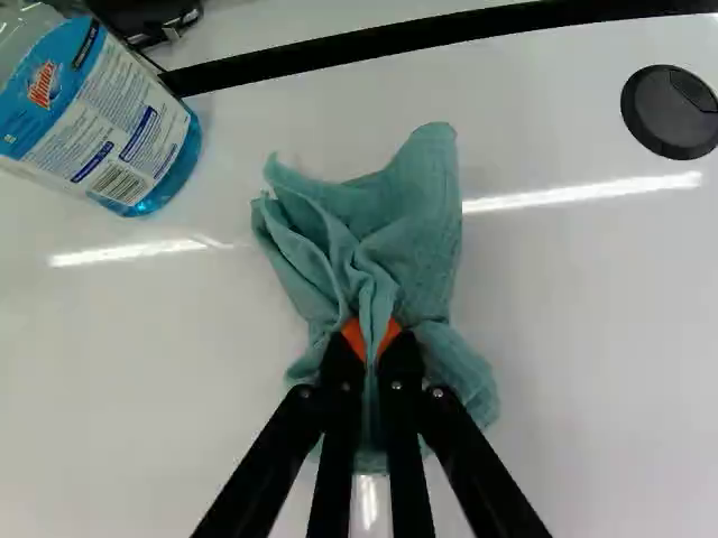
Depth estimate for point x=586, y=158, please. 8.5in
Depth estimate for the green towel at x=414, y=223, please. 6.2in
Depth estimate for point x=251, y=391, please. 8.4in
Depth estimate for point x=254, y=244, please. 9.0in
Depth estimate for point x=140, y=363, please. 8.8in
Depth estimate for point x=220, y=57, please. 9.8in
